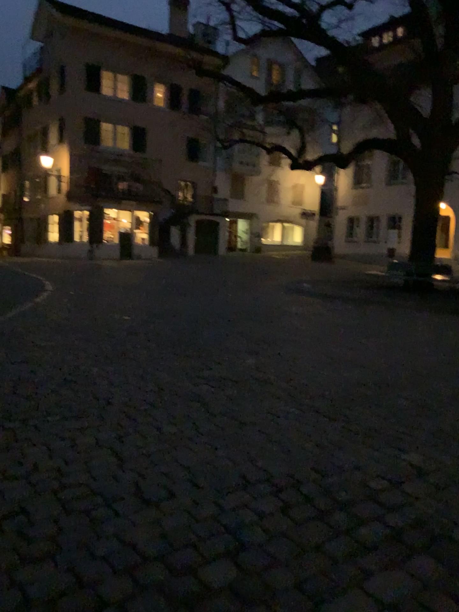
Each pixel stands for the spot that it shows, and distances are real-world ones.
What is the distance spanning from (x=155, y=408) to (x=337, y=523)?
1.76 metres

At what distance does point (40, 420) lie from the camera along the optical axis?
3.37 meters

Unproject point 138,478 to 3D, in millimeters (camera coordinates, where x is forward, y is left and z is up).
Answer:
(2646, 475, -945)

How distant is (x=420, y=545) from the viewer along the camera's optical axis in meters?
2.19

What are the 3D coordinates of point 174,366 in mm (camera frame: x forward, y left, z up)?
(4914, 531, -653)

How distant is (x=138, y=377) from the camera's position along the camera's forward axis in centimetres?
447

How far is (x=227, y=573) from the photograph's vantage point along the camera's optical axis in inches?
76.2

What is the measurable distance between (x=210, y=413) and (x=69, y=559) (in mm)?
1774

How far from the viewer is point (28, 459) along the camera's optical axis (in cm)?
280

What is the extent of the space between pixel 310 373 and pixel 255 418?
4.71ft

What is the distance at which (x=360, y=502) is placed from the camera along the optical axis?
252 cm

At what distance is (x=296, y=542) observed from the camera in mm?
2166

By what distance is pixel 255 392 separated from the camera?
13.9ft

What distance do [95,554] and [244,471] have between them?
0.99 m

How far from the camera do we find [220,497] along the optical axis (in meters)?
2.49

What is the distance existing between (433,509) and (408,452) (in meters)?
0.68

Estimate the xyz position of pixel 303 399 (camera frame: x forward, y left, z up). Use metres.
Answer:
(4.10, -0.61, -0.82)
